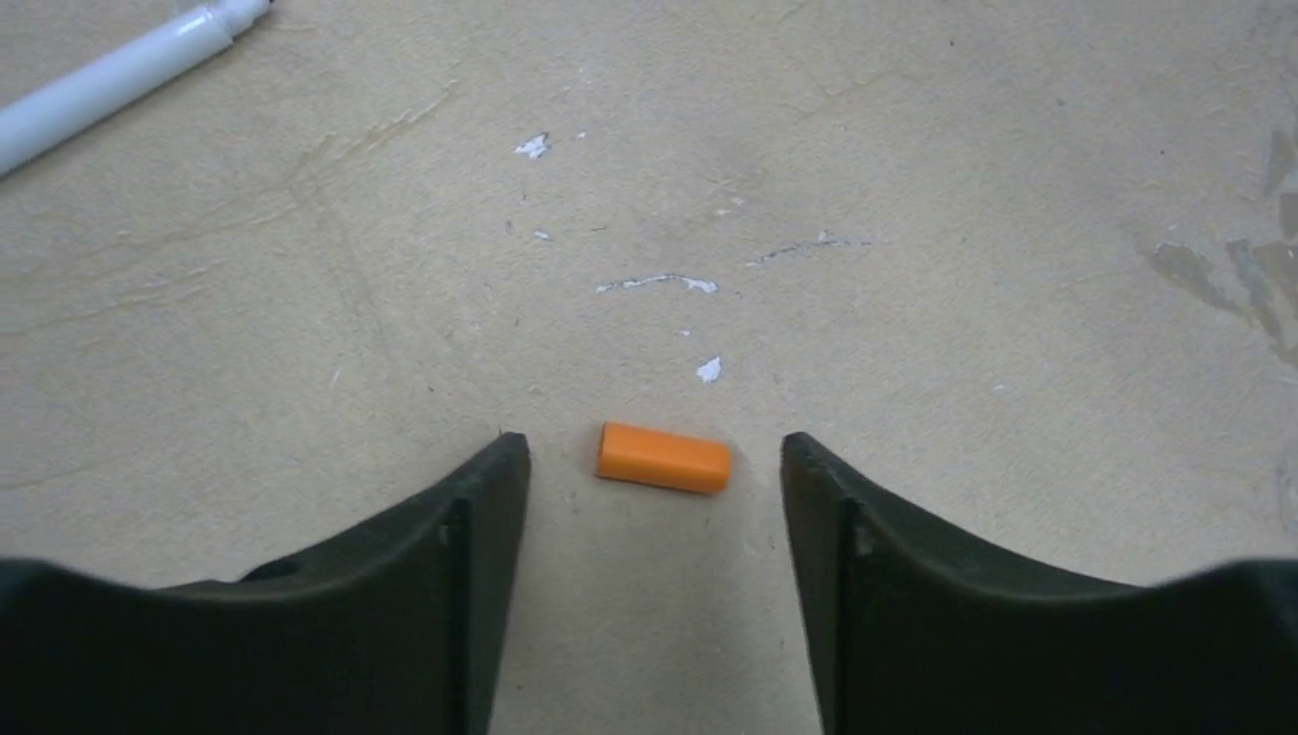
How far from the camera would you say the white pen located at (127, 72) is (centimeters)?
14.9 cm
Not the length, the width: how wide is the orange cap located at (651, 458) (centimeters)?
1.3 cm
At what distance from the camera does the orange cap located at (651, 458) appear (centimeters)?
15.2 cm
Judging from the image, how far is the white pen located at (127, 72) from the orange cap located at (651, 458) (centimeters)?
14.8 cm
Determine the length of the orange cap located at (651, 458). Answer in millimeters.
31 mm
